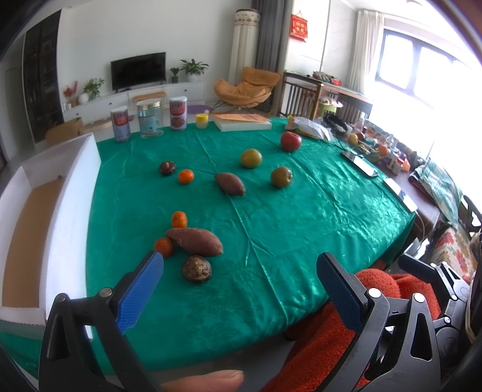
### Scrolling through this picture from its lower end, which of the yellow cup or the large sweet potato at pixel x=194, y=241 do you come across first?
the large sweet potato

### If the red apple and the yellow cup are sorted by x with reverse=True, which ends up last, the red apple or the yellow cup?
the yellow cup

### In a NumPy image array indexed as img[row, col] with row 0 at the top, is the row index of the dark wrinkled fruit at pixel x=196, y=269 smaller than that of the red apple?
no

### Suppose a hand passes sideways just in front of the lens, blocking the red apple later than the yellow cup. From which side, right or left, did it enter?
left

### In OpenGL-style texture coordinates with v = 0 at the bottom of the image, which has the greater v, the yellow cup or the dark wrinkled fruit at pixel x=196, y=269?
the yellow cup

### Scanning the photo from top to bottom, which of the red apple or the large sweet potato at pixel x=194, y=241 would you reach last?
the large sweet potato

